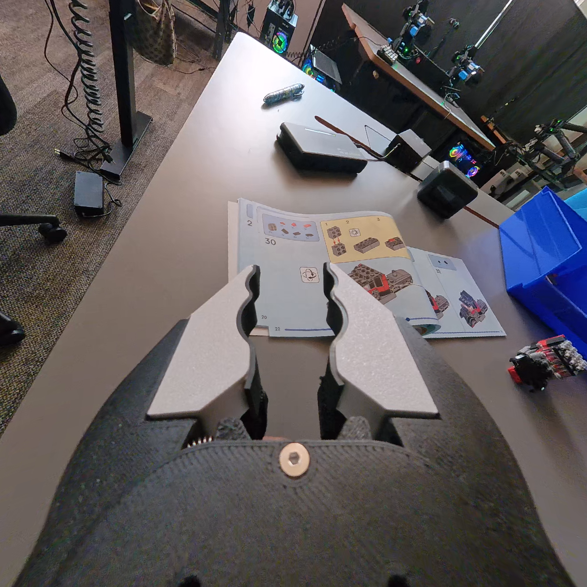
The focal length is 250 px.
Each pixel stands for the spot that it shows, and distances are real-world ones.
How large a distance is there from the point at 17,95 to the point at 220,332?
1.84 meters

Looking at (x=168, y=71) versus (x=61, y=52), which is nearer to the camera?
(x=61, y=52)

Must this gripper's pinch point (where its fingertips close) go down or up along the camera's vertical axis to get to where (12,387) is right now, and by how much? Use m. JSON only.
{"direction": "down", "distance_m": 0.271}

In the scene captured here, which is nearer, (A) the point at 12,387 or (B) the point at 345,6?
(A) the point at 12,387

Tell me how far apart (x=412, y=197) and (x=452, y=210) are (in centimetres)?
7.0

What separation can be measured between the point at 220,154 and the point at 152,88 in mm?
1967

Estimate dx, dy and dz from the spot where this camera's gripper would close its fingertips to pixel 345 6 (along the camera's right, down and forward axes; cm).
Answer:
(48.2, -262.3, 211.3)

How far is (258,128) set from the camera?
11.95 inches

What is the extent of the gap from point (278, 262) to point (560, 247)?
43.9cm

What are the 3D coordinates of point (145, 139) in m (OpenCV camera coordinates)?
(-0.806, -0.839, 1.340)

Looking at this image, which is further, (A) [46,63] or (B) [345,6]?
(B) [345,6]

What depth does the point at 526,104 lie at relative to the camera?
321.8 cm

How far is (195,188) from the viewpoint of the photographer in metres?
0.21

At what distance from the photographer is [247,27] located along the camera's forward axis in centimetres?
225.0

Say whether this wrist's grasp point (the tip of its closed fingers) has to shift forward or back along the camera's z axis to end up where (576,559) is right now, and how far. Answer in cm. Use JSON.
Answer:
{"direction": "forward", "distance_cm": 4.8}

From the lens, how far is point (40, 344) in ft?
2.41

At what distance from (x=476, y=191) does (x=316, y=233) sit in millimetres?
329

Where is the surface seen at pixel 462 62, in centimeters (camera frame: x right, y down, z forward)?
(135.6, -185.1, 197.4)

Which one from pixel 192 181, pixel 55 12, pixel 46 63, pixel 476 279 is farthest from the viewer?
pixel 46 63

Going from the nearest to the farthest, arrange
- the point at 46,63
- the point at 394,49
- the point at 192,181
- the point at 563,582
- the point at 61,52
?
the point at 563,582
the point at 192,181
the point at 46,63
the point at 61,52
the point at 394,49

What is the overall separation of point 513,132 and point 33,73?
5079 mm

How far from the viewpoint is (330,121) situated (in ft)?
1.39

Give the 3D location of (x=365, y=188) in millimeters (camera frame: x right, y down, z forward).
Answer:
(105, -153, 358)

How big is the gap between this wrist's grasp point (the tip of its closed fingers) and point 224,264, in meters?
0.06

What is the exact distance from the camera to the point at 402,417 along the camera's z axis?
0.205 ft

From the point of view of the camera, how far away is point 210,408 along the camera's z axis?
0.209 feet

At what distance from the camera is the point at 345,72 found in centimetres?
203.9
